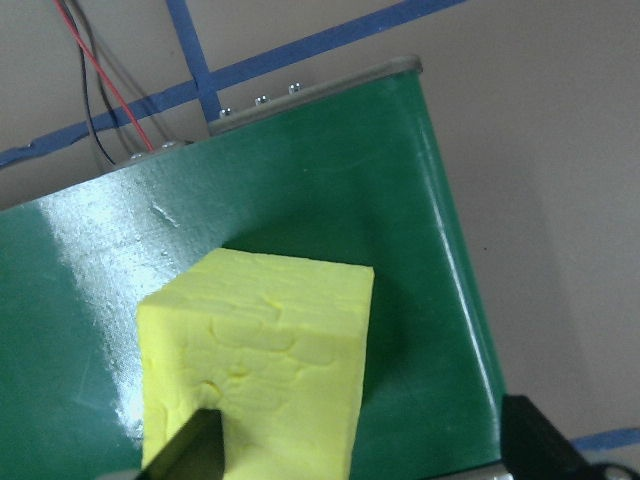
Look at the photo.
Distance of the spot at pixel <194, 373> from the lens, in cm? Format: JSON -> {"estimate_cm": 13.1}
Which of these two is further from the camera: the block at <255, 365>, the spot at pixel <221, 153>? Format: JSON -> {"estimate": "spot at pixel <221, 153>"}
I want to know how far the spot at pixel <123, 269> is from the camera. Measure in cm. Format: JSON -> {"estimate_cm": 18.0}
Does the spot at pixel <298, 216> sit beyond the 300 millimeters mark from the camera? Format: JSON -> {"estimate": false}
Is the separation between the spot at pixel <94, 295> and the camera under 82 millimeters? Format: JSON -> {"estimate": false}
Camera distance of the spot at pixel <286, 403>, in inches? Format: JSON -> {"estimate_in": 5.1}
